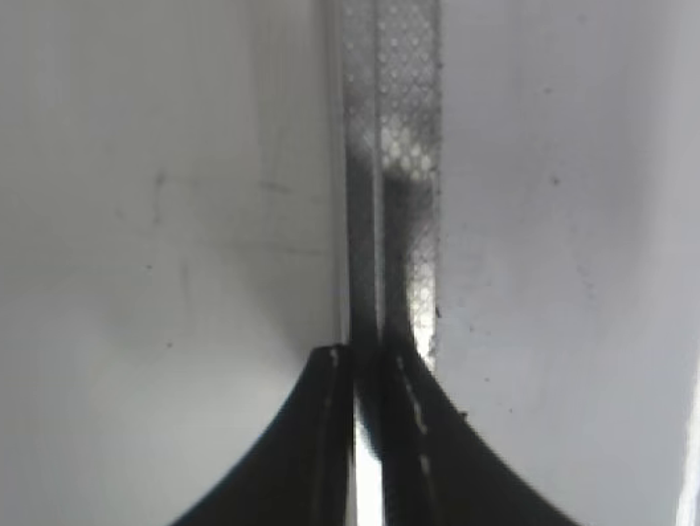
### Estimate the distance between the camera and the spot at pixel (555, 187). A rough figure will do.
4 inches

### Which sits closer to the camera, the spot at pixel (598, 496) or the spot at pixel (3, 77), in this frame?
the spot at pixel (3, 77)

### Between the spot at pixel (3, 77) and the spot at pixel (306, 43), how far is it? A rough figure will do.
2 inches

